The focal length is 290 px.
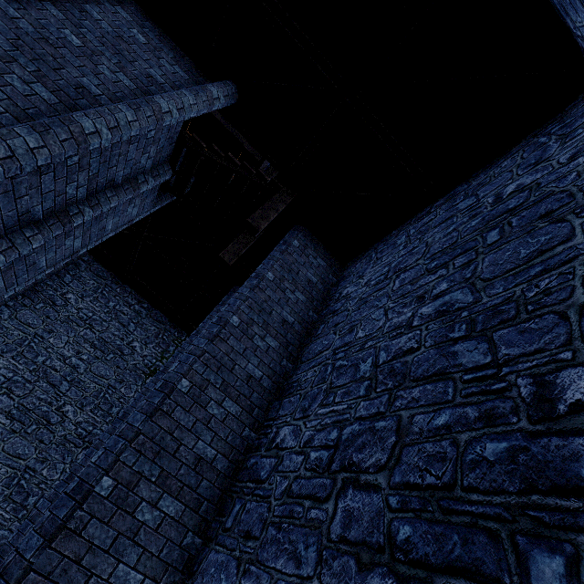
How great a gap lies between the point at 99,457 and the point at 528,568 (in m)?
4.46

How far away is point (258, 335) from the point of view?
582 centimetres

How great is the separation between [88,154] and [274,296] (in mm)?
4001

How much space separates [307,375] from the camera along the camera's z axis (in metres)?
5.14

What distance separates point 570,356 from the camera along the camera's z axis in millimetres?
2064

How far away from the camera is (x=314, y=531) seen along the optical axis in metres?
2.67

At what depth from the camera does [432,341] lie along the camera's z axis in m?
3.26

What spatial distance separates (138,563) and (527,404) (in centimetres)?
451

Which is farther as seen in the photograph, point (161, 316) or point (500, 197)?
point (161, 316)

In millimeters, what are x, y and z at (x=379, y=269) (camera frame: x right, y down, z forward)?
(1826, -468, 6117)

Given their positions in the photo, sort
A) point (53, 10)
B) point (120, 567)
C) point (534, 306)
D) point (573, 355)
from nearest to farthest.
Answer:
point (573, 355) → point (534, 306) → point (120, 567) → point (53, 10)

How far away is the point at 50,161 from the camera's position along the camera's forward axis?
3779 mm

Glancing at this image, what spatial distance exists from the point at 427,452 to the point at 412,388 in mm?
709

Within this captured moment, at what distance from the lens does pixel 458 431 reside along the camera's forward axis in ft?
7.56

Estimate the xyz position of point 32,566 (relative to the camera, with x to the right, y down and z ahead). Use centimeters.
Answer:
(-270, 286, 304)

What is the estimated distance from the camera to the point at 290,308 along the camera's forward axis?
6.61 m

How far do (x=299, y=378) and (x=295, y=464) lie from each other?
1.79 m

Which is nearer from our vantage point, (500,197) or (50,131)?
(50,131)

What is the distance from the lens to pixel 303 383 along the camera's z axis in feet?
16.5

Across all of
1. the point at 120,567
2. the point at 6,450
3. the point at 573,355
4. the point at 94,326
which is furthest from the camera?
the point at 94,326

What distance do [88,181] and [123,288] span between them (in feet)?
37.2

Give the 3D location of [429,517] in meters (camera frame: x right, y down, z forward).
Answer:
(0.95, 1.57, 2.02)

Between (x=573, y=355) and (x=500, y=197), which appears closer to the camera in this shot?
(x=573, y=355)
